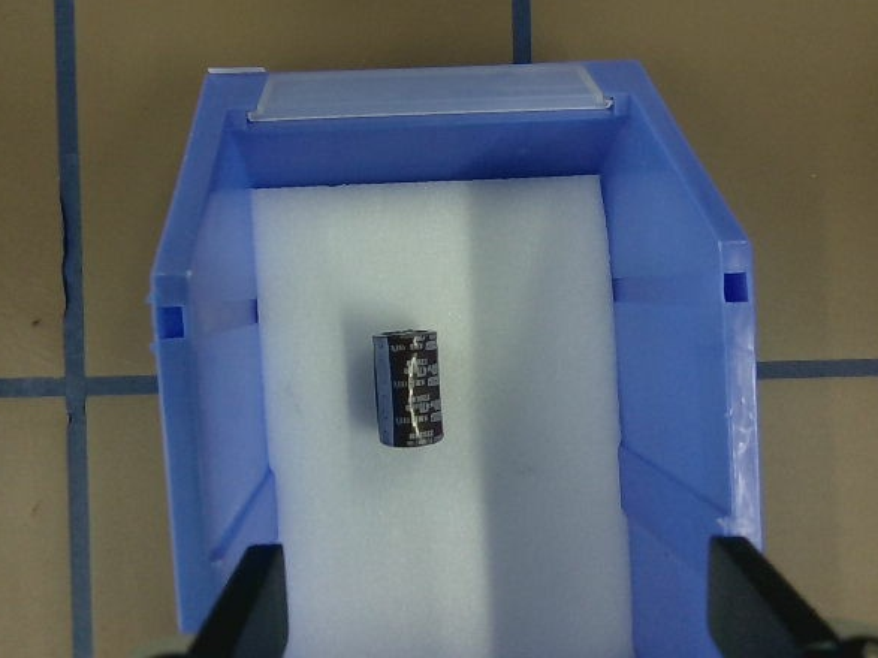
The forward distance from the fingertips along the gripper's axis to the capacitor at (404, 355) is 15.8cm.
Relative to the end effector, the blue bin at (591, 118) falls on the right.
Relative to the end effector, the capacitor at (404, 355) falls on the left.
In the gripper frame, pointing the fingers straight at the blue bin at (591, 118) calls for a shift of 5.6cm right and 12.6cm up.
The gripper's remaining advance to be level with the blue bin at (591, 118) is 16.4cm.
